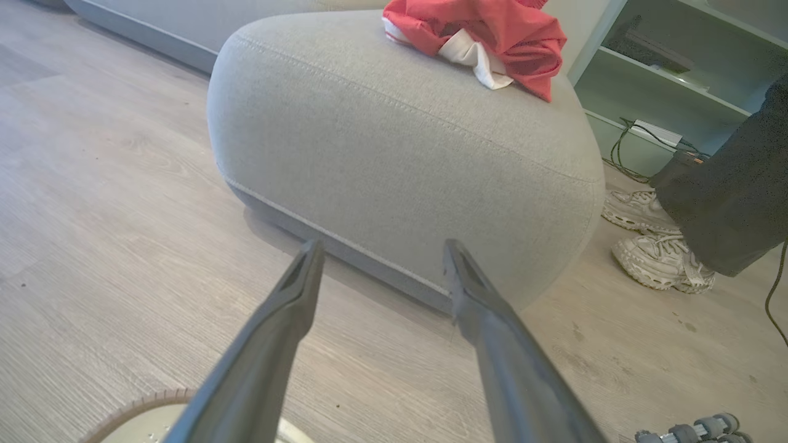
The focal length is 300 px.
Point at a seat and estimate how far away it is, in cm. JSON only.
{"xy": [382, 142], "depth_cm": 36.4}
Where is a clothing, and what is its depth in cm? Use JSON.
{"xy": [492, 30], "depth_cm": 36.0}
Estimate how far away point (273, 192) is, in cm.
47.1
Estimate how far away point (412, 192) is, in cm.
37.8
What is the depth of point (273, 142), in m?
0.42
